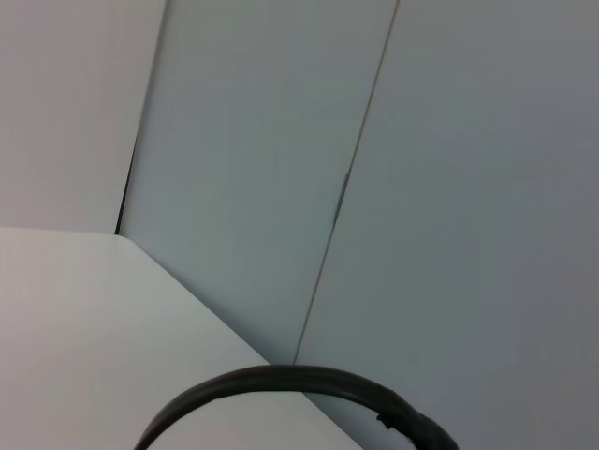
The depth of pixel (546, 231) is 374mm.
From where the picture was taken, pixel (450, 187) is about 429mm away.
Seen from the camera, pixel (89, 385) lies at a depth of 436mm.
Pixel (209, 195) appears at a camera distance of 663mm.
The real-world distance between pixel (140, 142) and pixel (450, 187) is approximately 496mm.
Pixel (493, 242) sits 401mm from the camera.
